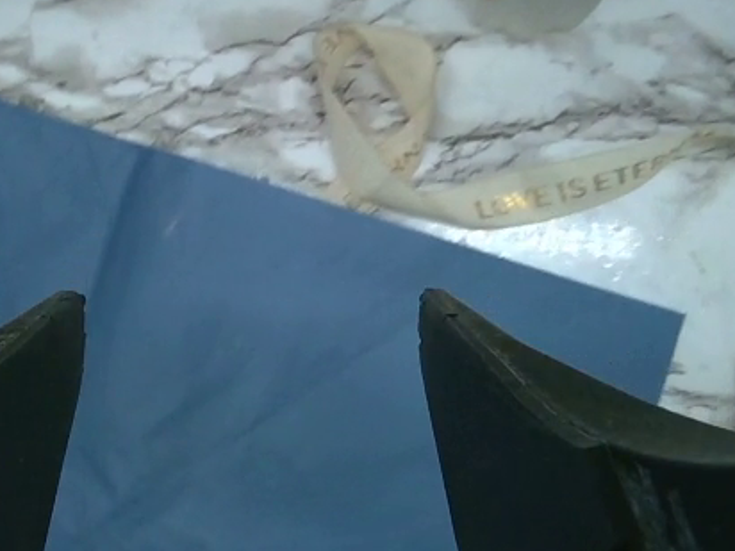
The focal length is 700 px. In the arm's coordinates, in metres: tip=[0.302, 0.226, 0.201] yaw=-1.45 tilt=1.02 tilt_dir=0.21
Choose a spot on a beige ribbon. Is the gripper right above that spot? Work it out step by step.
Beige ribbon: pixel (377, 166)
Going straight down, the gripper lands at: (319, 313)
Error right in the image ≈ 0.029 m
Error up in the image ≈ 0.069 m
Image right, in the arm's axes = (cos(yaw), sin(yaw)) = (cos(-1.45), sin(-1.45)) = (0.121, -0.993)
Image up, in the arm's axes = (-sin(yaw), cos(yaw)) = (0.993, 0.121)
Move = error right × image right + error up × image up = 0.029 × (0.121, -0.993) + 0.069 × (0.993, 0.121) = (0.072, -0.020) m
Target = tip + move = (0.302, 0.226) + (0.072, -0.020) = (0.374, 0.206) m
Length of the move = √(0.072² + (-0.020)²) = 0.075 m
Lined up (within 0.02 m)? 0.075 ≥ 0.02, so no
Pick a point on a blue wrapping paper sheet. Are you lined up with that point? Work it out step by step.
Blue wrapping paper sheet: pixel (250, 493)
Going straight down, the gripper lands at: (319, 313)
Error right in the image ≈ -0.034 m
Error up in the image ≈ -0.083 m
Image right, in the arm's axes = (cos(yaw), sin(yaw)) = (cos(-1.45), sin(-1.45)) = (0.121, -0.993)
Image up, in the arm's axes = (-sin(yaw), cos(yaw)) = (0.993, 0.121)
Move = error right × image right + error up × image up = -0.034 × (0.121, -0.993) + (-0.083) × (0.993, 0.121) = (-0.087, 0.024) m
Target = tip + move = (0.302, 0.226) + (-0.087, 0.024) = (0.215, 0.250) m
Length of the move = √((-0.087)² + 0.024²) = 0.090 m
Lined up (within 0.02 m)? 0.090 ≥ 0.02, so no
